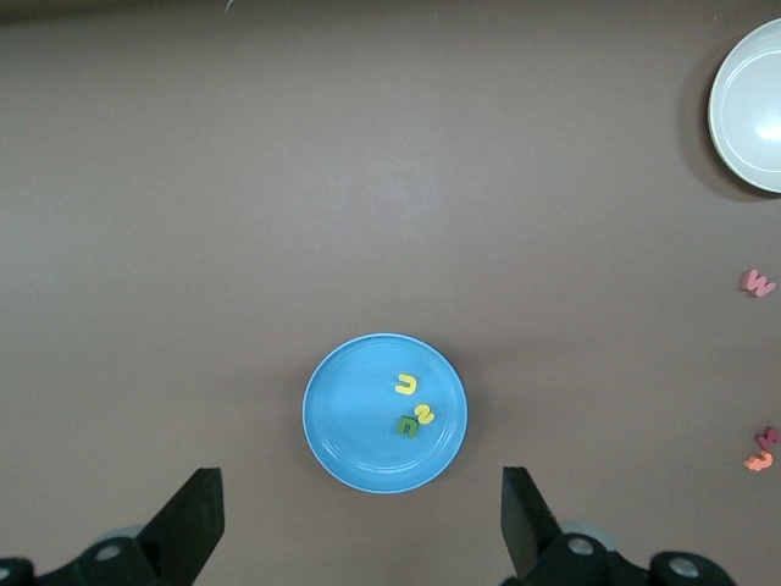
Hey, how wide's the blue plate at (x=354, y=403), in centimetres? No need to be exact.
About 20 centimetres.
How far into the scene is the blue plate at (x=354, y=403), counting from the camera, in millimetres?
The blue plate at (x=354, y=403) sits about 586 millimetres away.
